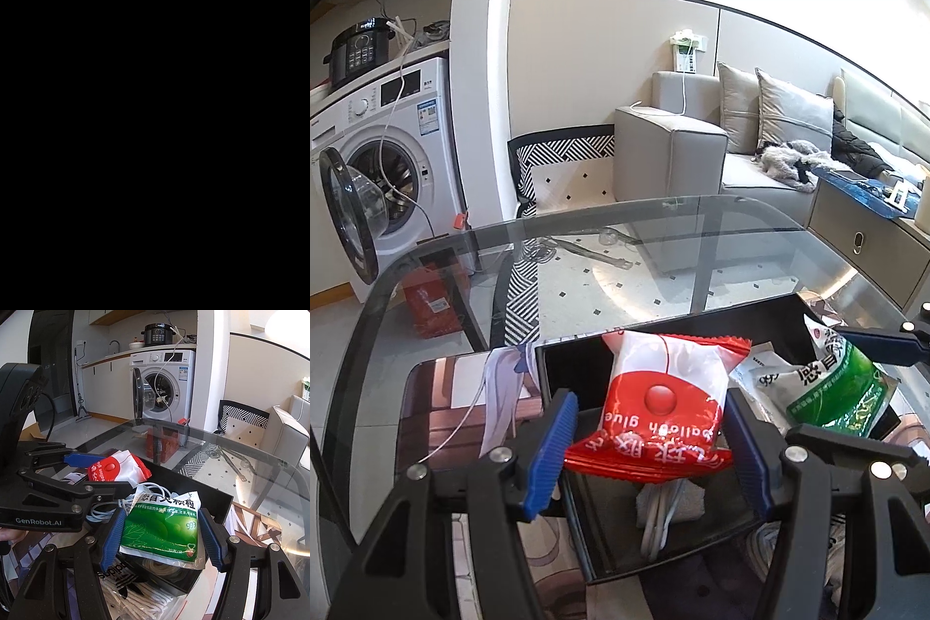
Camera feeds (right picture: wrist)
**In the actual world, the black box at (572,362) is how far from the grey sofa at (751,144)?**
143.8 cm.

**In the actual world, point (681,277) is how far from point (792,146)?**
111.9 cm.

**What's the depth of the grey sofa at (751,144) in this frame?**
117.9 cm.

